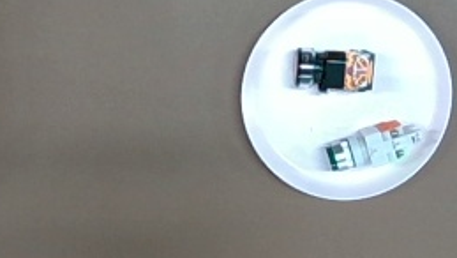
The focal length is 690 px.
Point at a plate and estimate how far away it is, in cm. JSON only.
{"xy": [290, 122], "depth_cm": 62.1}
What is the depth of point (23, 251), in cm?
66.1
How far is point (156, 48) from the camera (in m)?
0.620
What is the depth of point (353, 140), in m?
0.601
